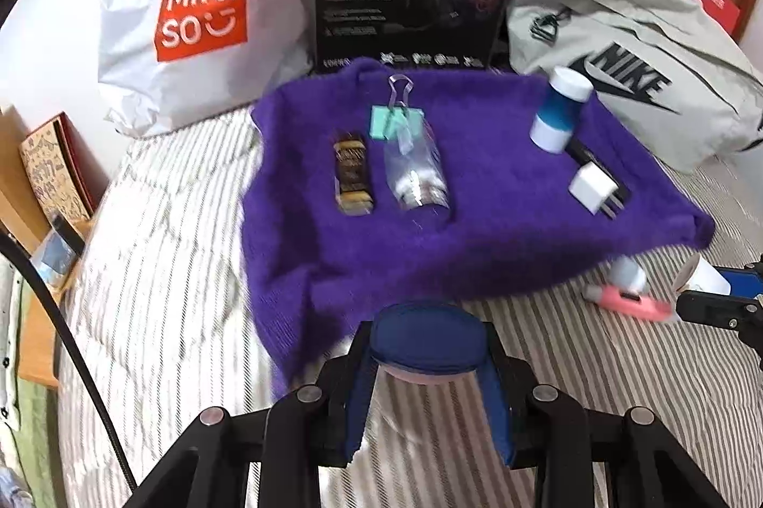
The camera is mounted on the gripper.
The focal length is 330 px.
Quick one: depth of the teal binder clip, in cm? Number only.
25.0
the gold-black bar, width
[cm] Number only.
2.3
Which is the more faraway one, the purple cloth or the grey Nike bag?
grey Nike bag
What is the distance between the camera and the blue-white jar, in cm? Number only.
24.3
What's the straight distance from the dark blue round case at (428, 338) over to the purple cloth at (473, 218), in cm? Number only.
14.1
Could you check which is nearer to the camera, the white charger or the dark blue round case?
dark blue round case
